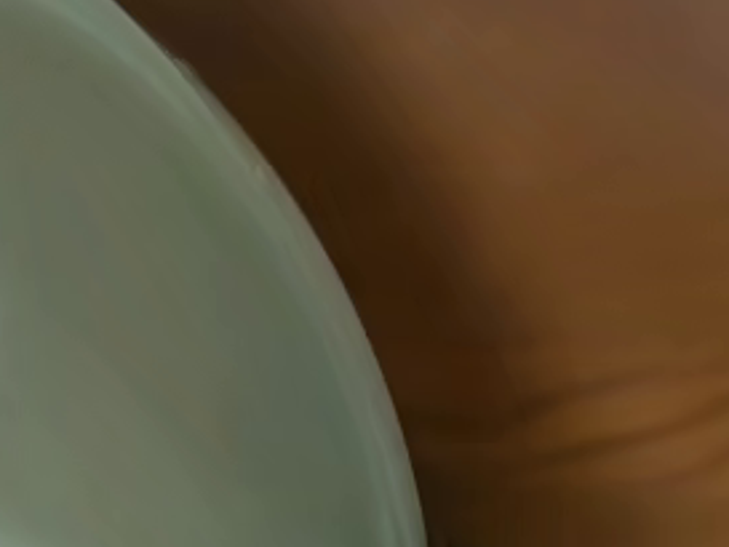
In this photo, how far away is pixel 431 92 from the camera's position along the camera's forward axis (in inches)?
13.46

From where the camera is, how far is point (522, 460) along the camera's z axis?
33.2cm

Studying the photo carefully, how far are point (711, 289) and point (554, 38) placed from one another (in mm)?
138

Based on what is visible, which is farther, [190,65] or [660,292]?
[660,292]

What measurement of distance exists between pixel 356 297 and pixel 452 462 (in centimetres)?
7.1

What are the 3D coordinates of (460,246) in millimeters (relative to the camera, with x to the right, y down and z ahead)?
(38, -10, 336)

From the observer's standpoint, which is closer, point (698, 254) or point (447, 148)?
point (447, 148)

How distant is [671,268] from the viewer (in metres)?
0.39

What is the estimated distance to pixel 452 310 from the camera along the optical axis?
1.077 feet

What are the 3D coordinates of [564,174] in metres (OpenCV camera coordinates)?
(0.086, -0.042, 0.368)

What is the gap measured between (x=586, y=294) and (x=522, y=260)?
3.5 centimetres

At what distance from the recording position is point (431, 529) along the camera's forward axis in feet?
1.01

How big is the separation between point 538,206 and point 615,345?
0.225 feet

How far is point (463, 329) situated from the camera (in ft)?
1.08

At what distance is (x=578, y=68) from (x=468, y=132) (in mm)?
73

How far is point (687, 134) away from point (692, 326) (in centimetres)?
9.3

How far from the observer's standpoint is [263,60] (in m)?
0.31

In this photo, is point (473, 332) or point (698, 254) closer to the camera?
point (473, 332)

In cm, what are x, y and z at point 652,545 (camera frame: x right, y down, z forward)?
(12.2, 11.5, 35.6)

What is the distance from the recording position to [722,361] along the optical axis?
395 mm

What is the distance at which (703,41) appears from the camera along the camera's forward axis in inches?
16.90
